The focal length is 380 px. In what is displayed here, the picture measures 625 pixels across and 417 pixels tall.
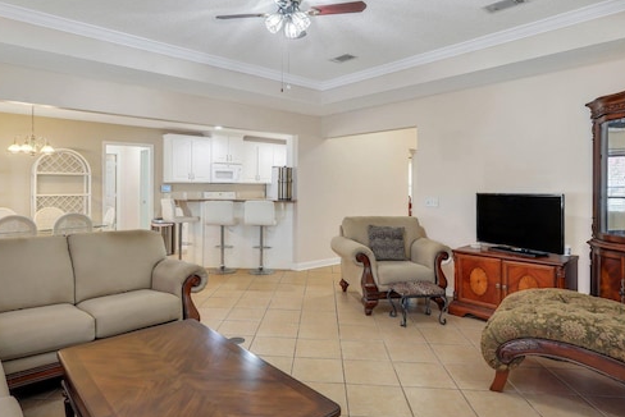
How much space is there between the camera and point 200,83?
13.8 ft

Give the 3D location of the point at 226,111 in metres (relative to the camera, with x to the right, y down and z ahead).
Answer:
(-1.18, -1.31, 5.10)

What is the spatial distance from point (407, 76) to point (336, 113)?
1.72m

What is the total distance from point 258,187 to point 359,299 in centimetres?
485

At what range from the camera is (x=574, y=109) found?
377cm

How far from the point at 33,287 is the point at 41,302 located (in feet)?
0.42

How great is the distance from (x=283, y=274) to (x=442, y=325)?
2.68m

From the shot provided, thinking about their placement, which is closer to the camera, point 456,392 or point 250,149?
point 456,392

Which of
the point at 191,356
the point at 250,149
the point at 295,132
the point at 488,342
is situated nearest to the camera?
the point at 191,356

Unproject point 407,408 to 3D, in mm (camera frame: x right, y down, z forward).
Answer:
(577, 1226, 2401)

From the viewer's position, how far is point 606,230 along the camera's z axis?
3.39 metres

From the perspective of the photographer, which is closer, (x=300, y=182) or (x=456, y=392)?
(x=456, y=392)

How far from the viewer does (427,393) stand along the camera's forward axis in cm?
259

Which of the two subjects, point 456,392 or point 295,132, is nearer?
point 456,392

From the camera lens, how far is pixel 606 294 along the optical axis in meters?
3.31

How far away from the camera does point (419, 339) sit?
3.50 m

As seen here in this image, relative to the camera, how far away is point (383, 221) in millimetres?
4864

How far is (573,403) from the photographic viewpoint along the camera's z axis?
2.51m

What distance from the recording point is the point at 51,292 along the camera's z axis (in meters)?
2.79

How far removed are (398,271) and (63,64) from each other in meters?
3.90

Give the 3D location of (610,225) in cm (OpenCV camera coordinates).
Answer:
(249, 14, 337)

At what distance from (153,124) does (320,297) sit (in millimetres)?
4795

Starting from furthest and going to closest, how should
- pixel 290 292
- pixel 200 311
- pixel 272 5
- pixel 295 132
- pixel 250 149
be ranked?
pixel 250 149
pixel 295 132
pixel 290 292
pixel 200 311
pixel 272 5
